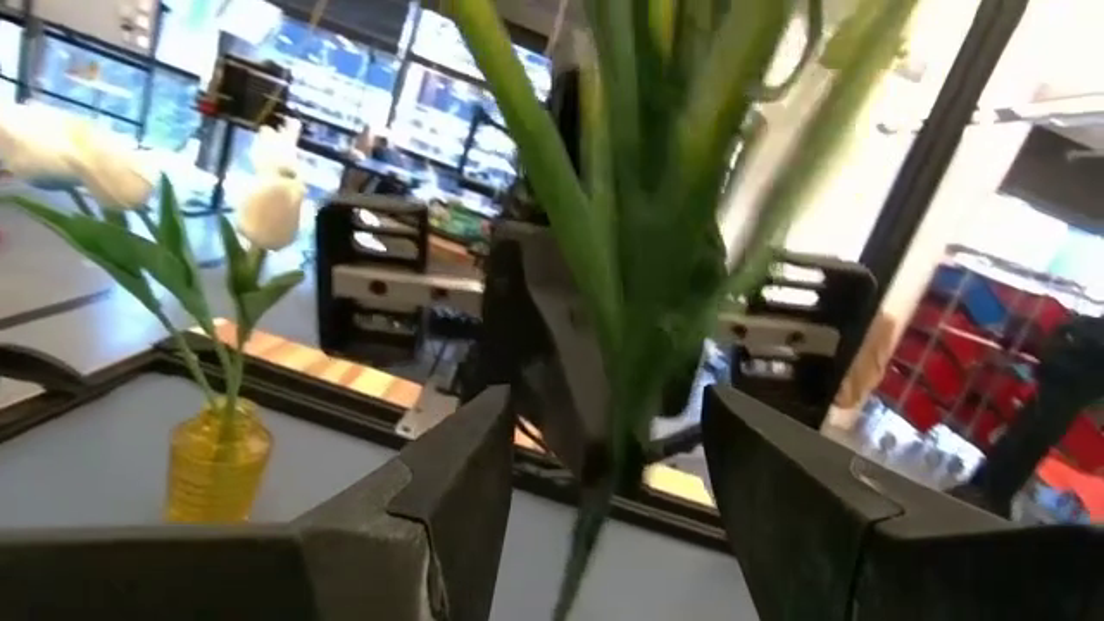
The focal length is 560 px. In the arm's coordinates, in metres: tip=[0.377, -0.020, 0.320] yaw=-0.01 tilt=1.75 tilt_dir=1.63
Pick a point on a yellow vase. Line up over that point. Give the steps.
Yellow vase: at (219, 445)
Spot straight below the gripper: (609, 413)
Offset right in the image ~ -0.211 m
Offset up in the image ~ 0.305 m (as if seen from straight overhead; perspective puts the point's pixel below the landing spot)
Image right, in the arm's axes = (cos(yaw), sin(yaw)) = (cos(-0.01), sin(-0.01)) = (1.000, -0.010)
Image up, in the arm's axes = (-sin(yaw), cos(yaw)) = (0.010, 1.000)
Move = offset right * image right + offset up * image up = -0.211 * (1.000, -0.010) + 0.305 * (0.010, 1.000) = (-0.208, 0.307) m
Target = tip + move = (0.377, -0.020) + (-0.208, 0.307) = (0.169, 0.287) m
Length of the move = sqrt((-0.208)**2 + 0.307**2) = 0.371 m
Lined up already (within 0.02 m)? 0.371 >= 0.02, so no
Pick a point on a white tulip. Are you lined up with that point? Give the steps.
White tulip: at (266, 213)
Spot straight below the gripper: (609, 413)
Offset right in the image ~ -0.174 m
Offset up in the image ~ 0.202 m
Image right, in the arm's axes = (cos(yaw), sin(yaw)) = (cos(-0.01), sin(-0.01)) = (1.000, -0.010)
Image up, in the arm's axes = (-sin(yaw), cos(yaw)) = (0.010, 1.000)
Move = offset right * image right + offset up * image up = -0.174 * (1.000, -0.010) + 0.202 * (0.010, 1.000) = (-0.172, 0.204) m
Target = tip + move = (0.377, -0.020) + (-0.172, 0.204) = (0.205, 0.184) m
Length of the move = sqrt((-0.172)**2 + 0.204**2) = 0.267 m
Lined up (within 0.02 m)? 0.267 >= 0.02, so no
